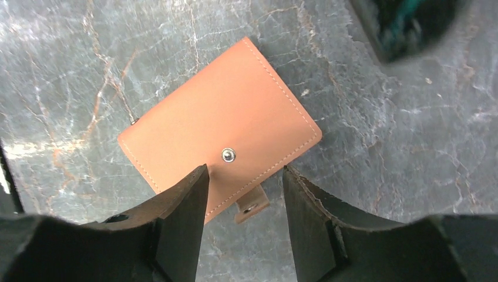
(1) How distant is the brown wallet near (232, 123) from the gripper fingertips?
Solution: From the fingertips, the distance to the brown wallet near (232, 123) comes to 2.8 cm.
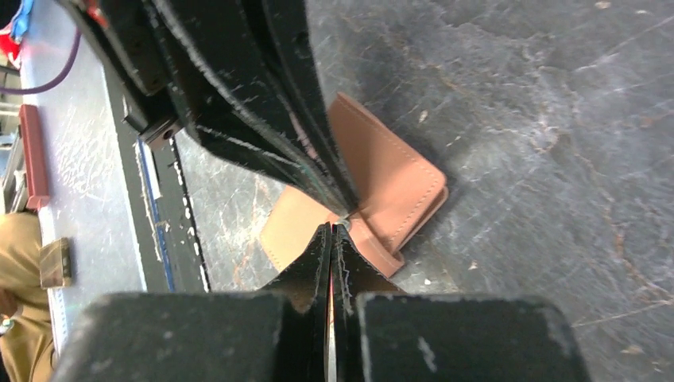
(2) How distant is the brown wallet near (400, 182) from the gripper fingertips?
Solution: From the fingertips, the distance to the brown wallet near (400, 182) comes to 3.9 cm.
